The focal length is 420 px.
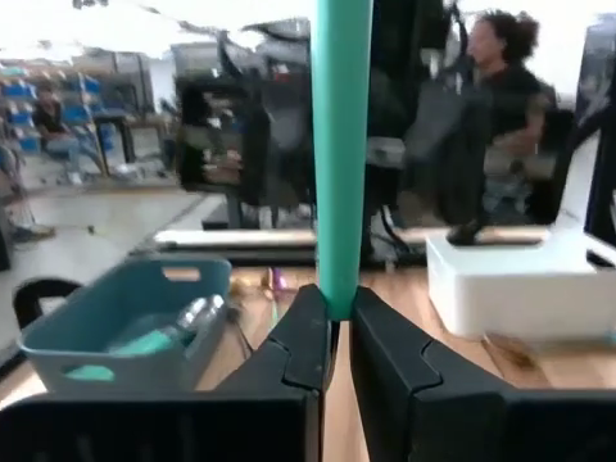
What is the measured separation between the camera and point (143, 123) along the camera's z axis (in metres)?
5.15

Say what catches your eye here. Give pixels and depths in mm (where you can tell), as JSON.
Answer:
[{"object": "teal-handled spoon", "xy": [343, 153], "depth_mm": 82}, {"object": "person", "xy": [502, 89]}]

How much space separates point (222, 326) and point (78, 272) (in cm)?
285.9

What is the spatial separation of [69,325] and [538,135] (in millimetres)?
432

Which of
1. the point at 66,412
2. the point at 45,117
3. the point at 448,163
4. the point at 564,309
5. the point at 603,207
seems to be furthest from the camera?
the point at 45,117

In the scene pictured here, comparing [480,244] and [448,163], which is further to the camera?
[480,244]

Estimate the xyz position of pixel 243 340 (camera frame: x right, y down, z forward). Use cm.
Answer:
(-7.5, 12.6, 47.6)

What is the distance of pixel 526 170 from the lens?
0.19m

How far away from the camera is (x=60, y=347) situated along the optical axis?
0.39m

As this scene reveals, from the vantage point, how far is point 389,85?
0.21m

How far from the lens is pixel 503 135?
19.0cm

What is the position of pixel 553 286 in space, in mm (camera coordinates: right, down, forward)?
(252, 57, 427)

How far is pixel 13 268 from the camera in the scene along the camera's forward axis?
118.25 inches

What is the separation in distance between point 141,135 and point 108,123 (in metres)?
0.40

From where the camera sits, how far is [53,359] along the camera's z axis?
0.33 m

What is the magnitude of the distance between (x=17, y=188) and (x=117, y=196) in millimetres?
1006

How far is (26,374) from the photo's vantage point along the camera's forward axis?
1.412 feet

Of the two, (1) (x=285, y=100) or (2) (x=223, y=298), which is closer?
(1) (x=285, y=100)
